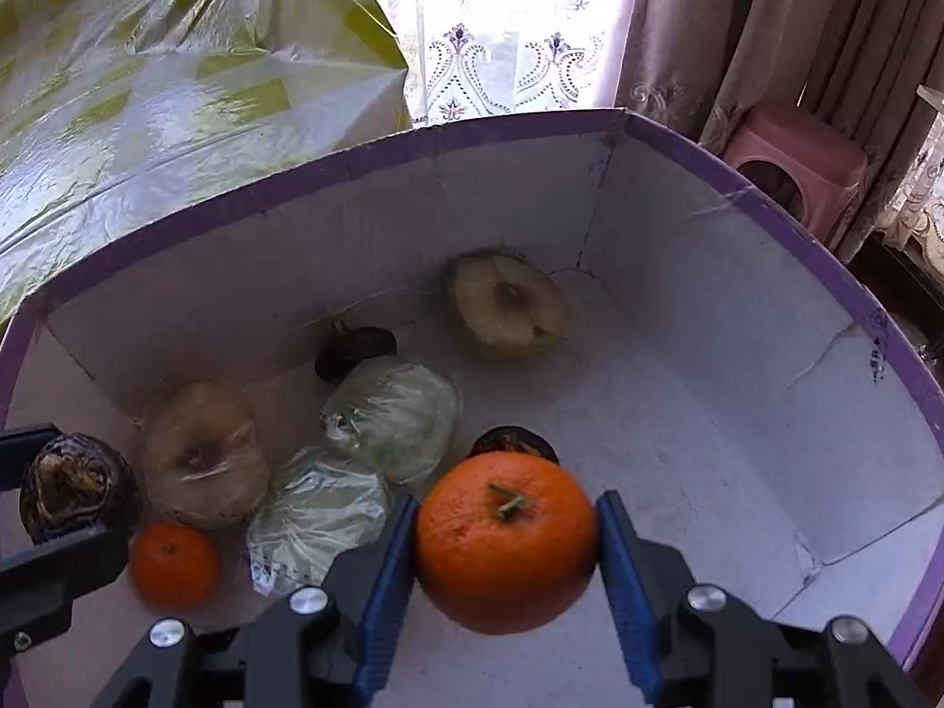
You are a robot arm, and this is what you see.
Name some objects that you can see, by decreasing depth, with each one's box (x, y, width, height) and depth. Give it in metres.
- pink plastic stool: [722, 102, 145, 142]; 0.768 m
- pale dried fruit ring: [450, 254, 118, 103]; 0.247 m
- clear plastic wrapped item: [321, 356, 140, 127]; 0.206 m
- clear plastic wrapped item: [246, 447, 143, 147]; 0.177 m
- clear plastic wrapped item: [141, 380, 129, 150]; 0.176 m

